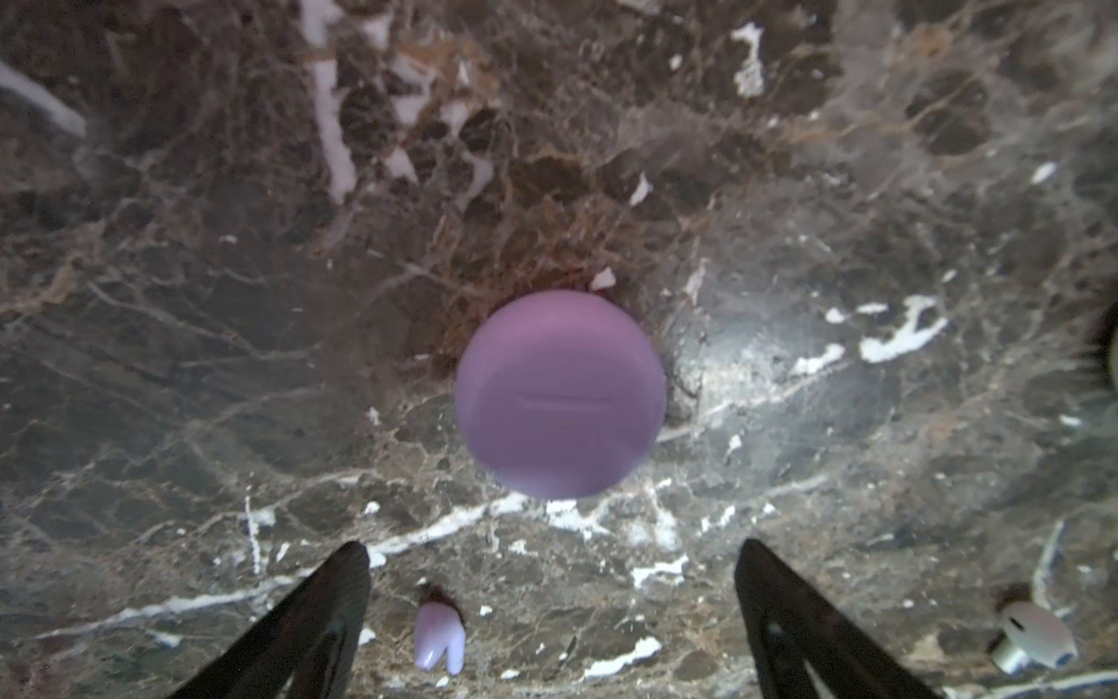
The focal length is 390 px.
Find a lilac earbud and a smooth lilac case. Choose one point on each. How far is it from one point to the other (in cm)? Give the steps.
Lilac earbud: pixel (440, 634), depth ≈ 12.7 cm
Smooth lilac case: pixel (561, 391), depth ≈ 8.5 cm
Offset across the image ≈ 8.7 cm
Depth offset = 12.7 - 8.5 = 4.2 cm
Total distance = sqrt(offset across the image^2 + depth offset^2) = sqrt(8.7^2 + 4.2^2) = 9.7 cm
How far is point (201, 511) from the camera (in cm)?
12.1
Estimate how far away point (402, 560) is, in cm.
12.8
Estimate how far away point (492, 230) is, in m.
0.092
